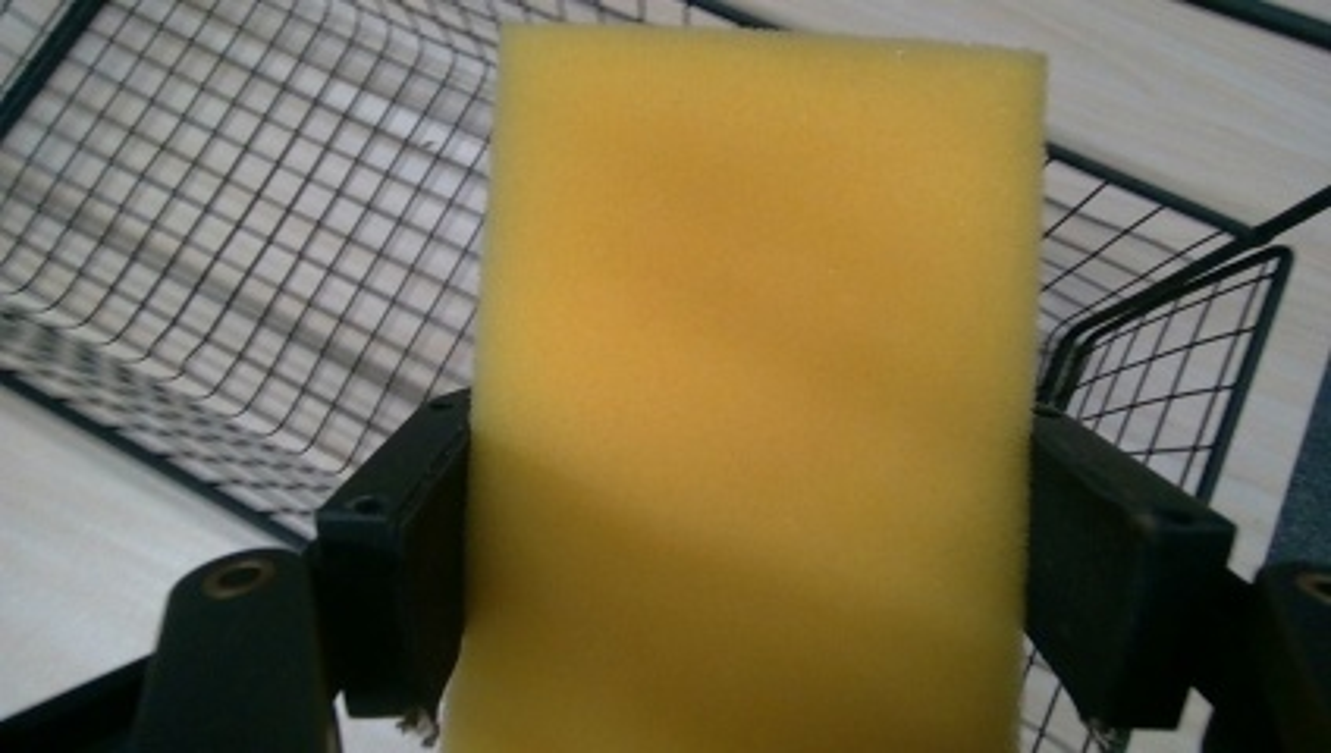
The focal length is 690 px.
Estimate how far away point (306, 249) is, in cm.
23.2
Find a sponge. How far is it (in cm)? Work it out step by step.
Pixel: (754, 412)
Opposite edges: (475, 386), (1027, 412)
Size in pixels = √((1027 - 475)² + (412 - 386)²) = 553 px
Actual size ≈ 6.5 cm
Distance = focal length · actual size / size in pixels = 690 · 6.5 / 553 = 8.1 cm
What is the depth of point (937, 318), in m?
0.08
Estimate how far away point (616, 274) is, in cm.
7.9
